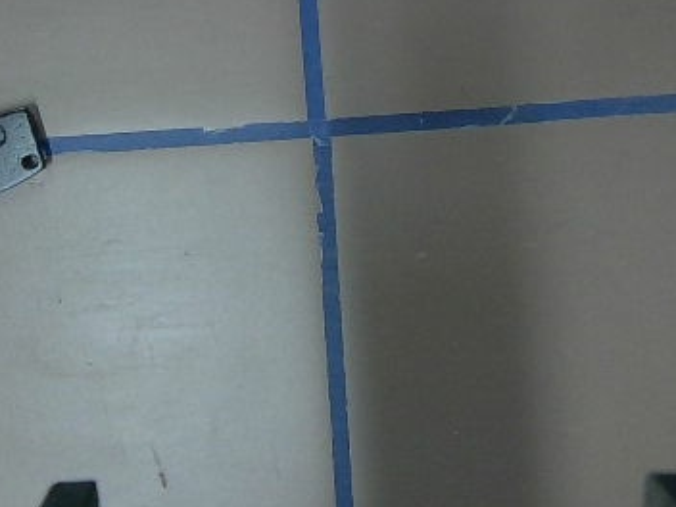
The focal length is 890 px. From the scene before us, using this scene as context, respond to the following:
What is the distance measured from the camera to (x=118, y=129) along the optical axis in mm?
477

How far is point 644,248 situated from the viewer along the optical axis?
1.646 feet

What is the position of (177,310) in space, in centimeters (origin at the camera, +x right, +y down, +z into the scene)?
(-9.0, 3.2, 49.9)

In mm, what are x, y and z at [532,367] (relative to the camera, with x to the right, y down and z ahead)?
(109, 64, 513)

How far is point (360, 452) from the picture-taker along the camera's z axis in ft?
1.705

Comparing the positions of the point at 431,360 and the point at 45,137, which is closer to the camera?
the point at 45,137

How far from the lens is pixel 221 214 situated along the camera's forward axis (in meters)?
0.489

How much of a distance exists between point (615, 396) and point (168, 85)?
1.001 ft

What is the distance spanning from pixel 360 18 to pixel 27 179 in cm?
20.1

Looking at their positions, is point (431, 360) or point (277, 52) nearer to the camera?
point (277, 52)

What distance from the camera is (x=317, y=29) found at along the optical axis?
1.541 ft

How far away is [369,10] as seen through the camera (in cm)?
46.9

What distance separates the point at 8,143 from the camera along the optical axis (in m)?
0.467

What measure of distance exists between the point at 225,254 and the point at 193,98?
0.088 meters

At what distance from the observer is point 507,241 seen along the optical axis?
49.8 cm

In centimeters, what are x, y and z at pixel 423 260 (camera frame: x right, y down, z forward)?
(4.7, 0.3, 49.8)

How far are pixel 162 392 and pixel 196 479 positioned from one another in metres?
0.055

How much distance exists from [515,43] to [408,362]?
18.6 centimetres

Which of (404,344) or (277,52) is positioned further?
(404,344)

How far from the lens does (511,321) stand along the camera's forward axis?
0.507 meters

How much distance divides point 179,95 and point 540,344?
24.4 cm
